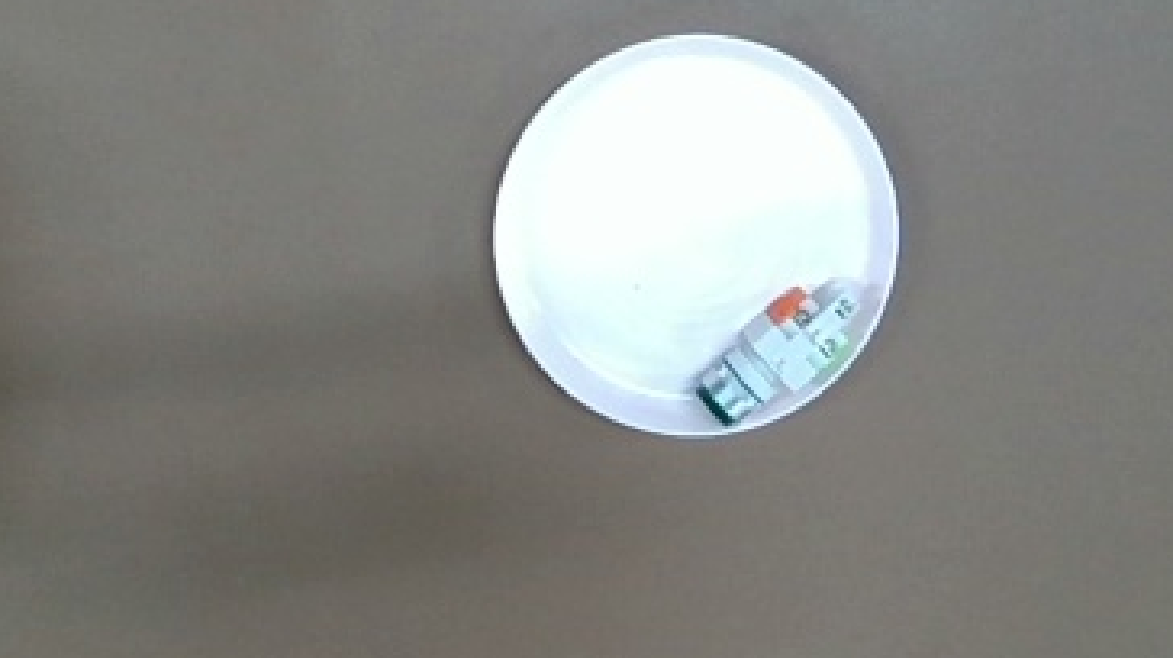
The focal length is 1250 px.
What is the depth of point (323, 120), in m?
0.585
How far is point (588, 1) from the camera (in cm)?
57.4
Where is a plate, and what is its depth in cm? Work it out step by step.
Location: (694, 179)
Edges: (494, 237), (897, 237)
Size in pixels = 897 - 494 = 403 px
Physical size: about 18.5 cm
Depth = focal length * physical size / size in pixels = 1250 * 18.5 / 403 = 57.4 cm
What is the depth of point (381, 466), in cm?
60.7
